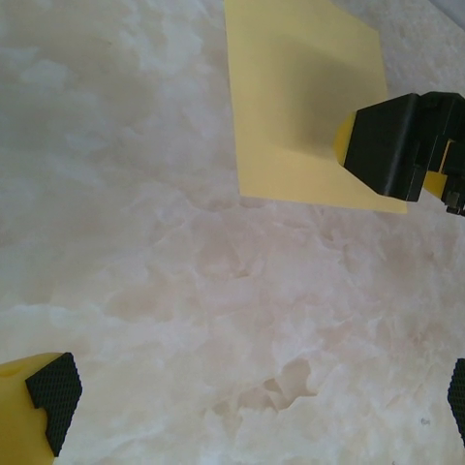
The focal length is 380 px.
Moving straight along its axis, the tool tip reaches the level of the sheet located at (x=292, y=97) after 0.24 m.
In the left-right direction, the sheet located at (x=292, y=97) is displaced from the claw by 0.02 m to the right.
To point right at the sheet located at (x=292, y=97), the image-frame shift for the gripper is up.
